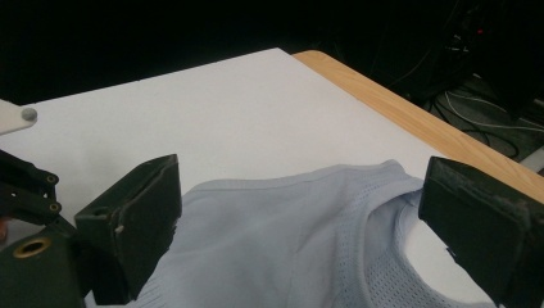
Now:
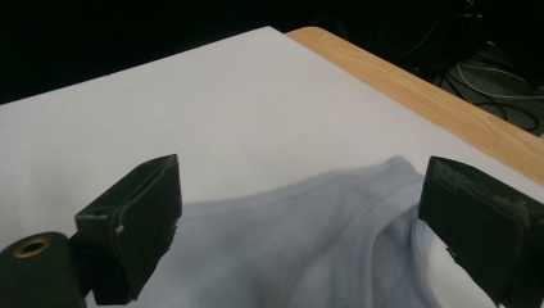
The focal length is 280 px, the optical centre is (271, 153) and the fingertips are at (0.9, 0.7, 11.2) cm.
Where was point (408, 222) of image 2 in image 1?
[392, 208]
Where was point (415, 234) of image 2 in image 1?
[399, 218]
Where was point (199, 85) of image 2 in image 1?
[215, 94]
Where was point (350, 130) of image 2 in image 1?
[346, 137]
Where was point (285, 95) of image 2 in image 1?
[291, 106]
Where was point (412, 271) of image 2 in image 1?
[393, 245]
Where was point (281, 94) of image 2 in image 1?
[288, 105]
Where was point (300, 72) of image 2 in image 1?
[305, 88]
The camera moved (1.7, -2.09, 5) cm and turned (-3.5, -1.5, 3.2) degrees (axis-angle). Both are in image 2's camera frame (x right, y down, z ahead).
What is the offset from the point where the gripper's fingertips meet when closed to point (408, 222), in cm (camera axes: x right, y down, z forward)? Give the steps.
In image 1: (392, 208)
Lens distortion: small
Corrected for the turn = (392, 208) rotated by (3.5, 1.5, -3.2) degrees = (402, 184)
Disparity in y = 184 - 222 = -38 px
Pixels from centre = 184 - 153 = 31 px
Depth = (focal length * move down - pixels from centre * move ahead) / disparity = (280 * (-2.09) - 31 * 5) / (-38) = (-585.2 - 155) / (-38) = -740.2 / (-38) = 19.5 cm
Right of the camera = (x - centre x) * depth / focal length = (408 - 271) * 19.5 / 280 = 9.5 cm
Down from the camera = (y - centre y) * depth / focal length = (222 - 153) * 19.5 / 280 = 4.8 cm
Offset = (right, down, depth) - fingertips = (9.5, 4.8, 19.5) - (0.9, 0.7, 11.2) = (8.6, 4.1, 8.3) cm
Between the fingers? no
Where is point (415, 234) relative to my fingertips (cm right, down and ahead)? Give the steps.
In image 1: (399, 218)
Lens distortion: small
Corrected for the turn = (399, 218) rotated by (3.5, 1.5, -3.2) degrees = (409, 193)
Disparity in y = 193 - 234 = -41 px
Pixels from centre = 193 - 153 = 40 px
Depth = (focal length * move down - pixels from centre * move ahead) / disparity = (280 * (-2.09) - 40 * 5) / (-41) = (-585.2 - 200) / (-41) = -785.2 / (-41) = 19.2 cm
Right of the camera = (x - centre x) * depth / focal length = (415 - 271) * 19.2 / 280 = 9.9 cm
Down from the camera = (y - centre y) * depth / focal length = (234 - 153) * 19.2 / 280 = 5.6 cm
Offset = (right, down, depth) - fingertips = (9.9, 5.6, 19.2) - (0.9, 0.7, 11.2) = (9.0, 4.9, 8.0) cm
Between the fingers? no
